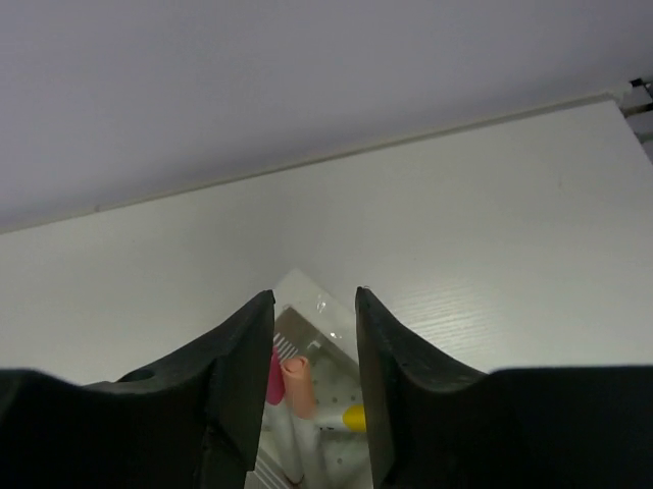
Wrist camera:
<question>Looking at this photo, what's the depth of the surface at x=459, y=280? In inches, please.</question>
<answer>Roughly 12.6 in</answer>
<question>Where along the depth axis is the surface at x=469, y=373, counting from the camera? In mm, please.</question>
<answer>Roughly 75 mm</answer>
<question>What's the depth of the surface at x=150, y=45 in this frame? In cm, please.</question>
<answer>Roughly 24.4 cm</answer>
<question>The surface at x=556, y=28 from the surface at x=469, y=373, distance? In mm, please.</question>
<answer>Roughly 319 mm</answer>
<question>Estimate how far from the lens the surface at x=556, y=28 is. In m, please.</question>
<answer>Roughly 0.293 m</answer>
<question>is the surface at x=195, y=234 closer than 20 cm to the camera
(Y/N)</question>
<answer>N</answer>
